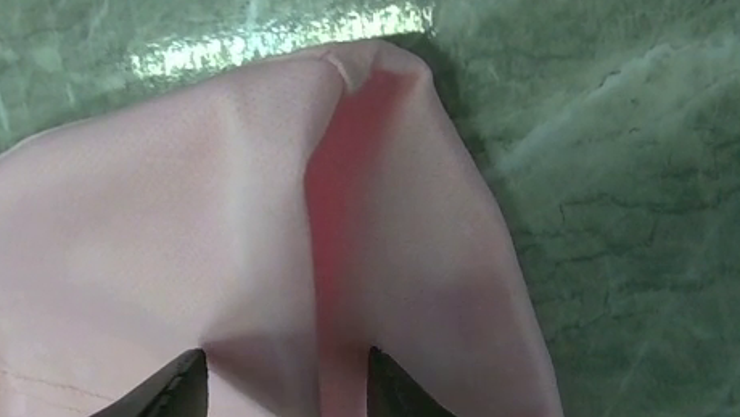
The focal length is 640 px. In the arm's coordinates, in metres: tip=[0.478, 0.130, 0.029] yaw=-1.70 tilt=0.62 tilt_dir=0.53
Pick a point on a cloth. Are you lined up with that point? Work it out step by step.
Cloth: pixel (285, 216)
Spot straight below the gripper: (294, 354)
Offset right in the picture ~ -0.001 m
Offset up in the picture ~ 0.035 m
Picture right, in the arm's axes = (cos(yaw), sin(yaw)) = (cos(-1.70), sin(-1.70)) = (-0.129, -0.992)
Picture up, in the arm's axes = (-sin(yaw), cos(yaw)) = (0.992, -0.129)
Move = offset right * picture right + offset up * picture up = -0.001 * (-0.129, -0.992) + 0.035 * (0.992, -0.129) = (0.035, -0.004) m
Target = tip + move = (0.478, 0.130) + (0.035, -0.004) = (0.513, 0.126) m
Distance to move = sqrt(0.035**2 + (-0.004)**2) = 0.035 m
Lined up (within 0.02 m)? 0.035 >= 0.02, so no
